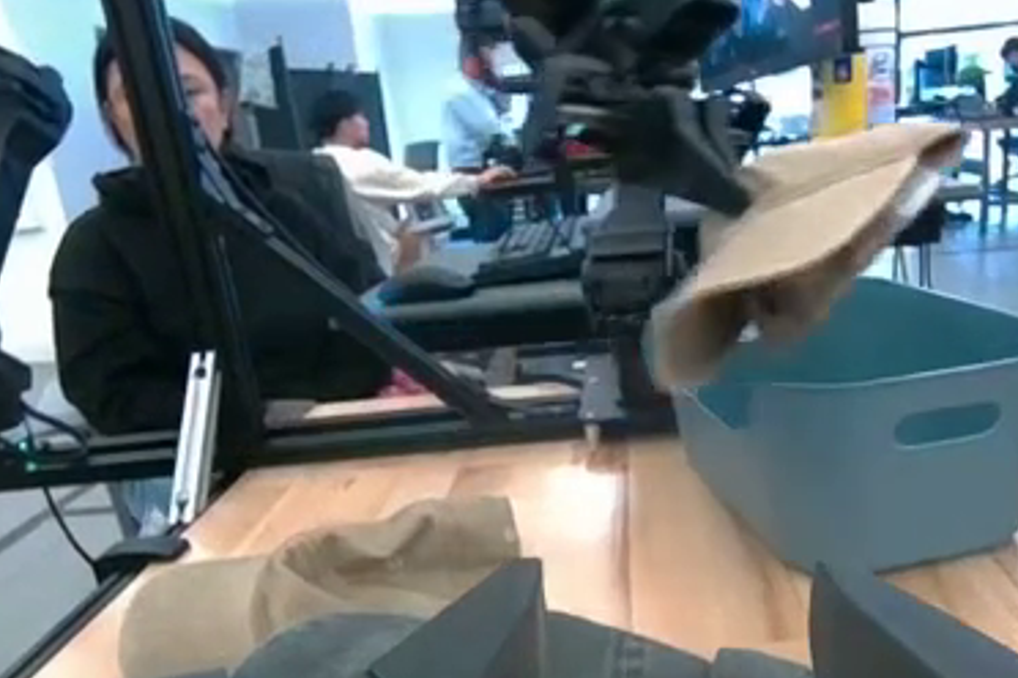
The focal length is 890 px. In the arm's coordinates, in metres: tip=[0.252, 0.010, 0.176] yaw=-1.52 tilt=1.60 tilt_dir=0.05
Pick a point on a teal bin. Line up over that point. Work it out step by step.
Teal bin: at (885, 416)
Spot straight below the gripper: below the image
Offset right in the image ≈ 0.122 m
Offset up in the image ≈ 0.333 m
Image right, in the arm's axes = (cos(yaw), sin(yaw)) = (cos(-1.52), sin(-1.52)) = (0.051, -0.999)
Image up, in the arm's axes = (-sin(yaw), cos(yaw)) = (0.999, 0.051)
Move = offset right × image right + offset up × image up = 0.122 × (0.051, -0.999) + 0.333 × (0.999, 0.051) = (0.339, -0.105) m
New position = tip + move = (0.252, 0.010) + (0.339, -0.105) = (0.591, -0.095) m
Length of the move = √(0.339² + (-0.105)²) = 0.355 m
Lined up already (within 0.02 m)? 0.355 ≥ 0.02, so no
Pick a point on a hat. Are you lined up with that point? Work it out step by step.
Hat: at (800, 209)
Spot straight below the gripper: below the image
Offset right in the image ≈ 0.086 m
Offset up in the image ≈ 0.355 m
Image right, in the arm's axes = (cos(yaw), sin(yaw)) = (cos(-1.52), sin(-1.52)) = (0.051, -0.999)
Image up, in the arm's axes = (-sin(yaw), cos(yaw)) = (0.999, 0.051)
Move = offset right × image right + offset up × image up = 0.086 × (0.051, -0.999) + 0.355 × (0.999, 0.051) = (0.359, -0.068) m
New position = tip + move = (0.252, 0.010) + (0.359, -0.068) = (0.611, -0.058) m
Length of the move = √(0.359² + (-0.068)²) = 0.365 m
Lined up (within 0.02 m)? 0.365 ≥ 0.02, so no
